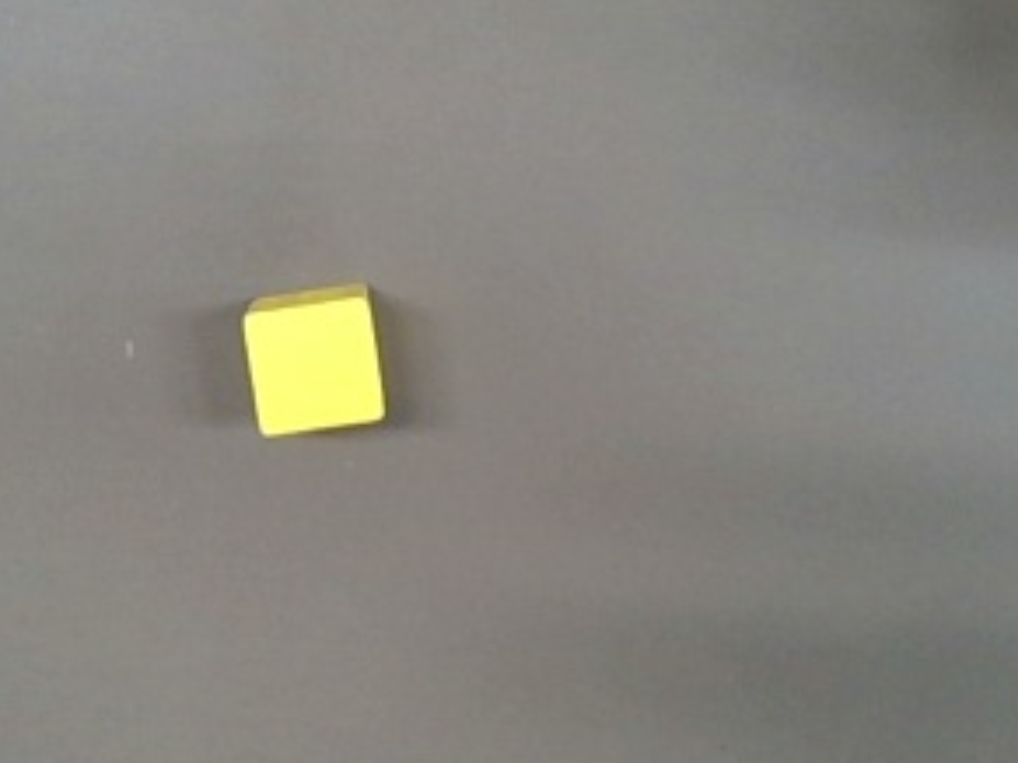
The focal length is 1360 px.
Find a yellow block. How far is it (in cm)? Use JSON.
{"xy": [316, 362], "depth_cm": 52.2}
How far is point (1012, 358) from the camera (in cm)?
56.4
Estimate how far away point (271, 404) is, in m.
0.525
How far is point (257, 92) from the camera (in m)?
0.556
